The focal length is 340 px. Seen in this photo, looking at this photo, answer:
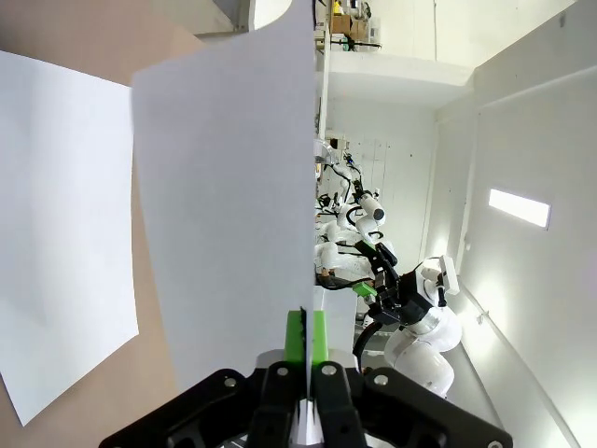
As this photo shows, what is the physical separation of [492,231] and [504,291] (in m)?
0.630

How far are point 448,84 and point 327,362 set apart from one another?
14.907ft

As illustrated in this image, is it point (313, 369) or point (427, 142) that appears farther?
point (427, 142)

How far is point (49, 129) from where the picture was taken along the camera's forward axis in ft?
0.707

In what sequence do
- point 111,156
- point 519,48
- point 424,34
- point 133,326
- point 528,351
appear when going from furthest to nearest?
point 424,34
point 519,48
point 528,351
point 133,326
point 111,156

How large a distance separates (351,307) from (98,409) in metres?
2.331

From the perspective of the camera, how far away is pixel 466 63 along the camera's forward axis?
361.5 cm

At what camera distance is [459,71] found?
369.6 centimetres

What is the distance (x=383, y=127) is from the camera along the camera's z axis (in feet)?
15.430

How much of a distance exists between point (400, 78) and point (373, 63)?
0.399 m

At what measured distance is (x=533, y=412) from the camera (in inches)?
68.51

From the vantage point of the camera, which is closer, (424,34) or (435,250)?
(424,34)

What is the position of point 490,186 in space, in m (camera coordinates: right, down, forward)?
(1.939, -0.403, 2.991)

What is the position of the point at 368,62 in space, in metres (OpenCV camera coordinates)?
(0.928, -2.123, 3.943)

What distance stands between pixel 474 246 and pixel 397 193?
69.88 inches

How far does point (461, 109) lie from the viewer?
12.228 ft

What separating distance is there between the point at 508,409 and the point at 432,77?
382.1 centimetres

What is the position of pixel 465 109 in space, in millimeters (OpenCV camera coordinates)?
(2066, -1435, 3627)

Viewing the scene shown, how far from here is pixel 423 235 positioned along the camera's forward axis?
193.13 inches

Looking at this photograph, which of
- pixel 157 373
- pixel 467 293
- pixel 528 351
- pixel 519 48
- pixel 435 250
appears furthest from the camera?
pixel 435 250

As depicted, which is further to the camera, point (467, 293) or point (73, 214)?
point (467, 293)

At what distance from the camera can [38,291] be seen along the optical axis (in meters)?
0.219

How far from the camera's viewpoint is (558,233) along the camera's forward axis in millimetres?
1861
